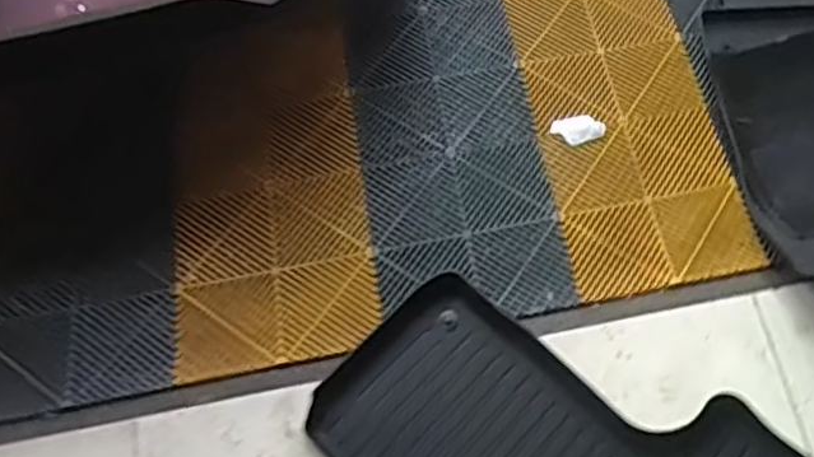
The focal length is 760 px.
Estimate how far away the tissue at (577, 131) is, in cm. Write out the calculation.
Edges: (551, 135), (604, 123)
Physical size ≈ 12.1 cm
Size in the image = √((604 - 551)² + (135 - 123)²) = 54 px
Depth = focal length · physical size / size in the image = 760 · 12.1 / 54 = 170.3 cm
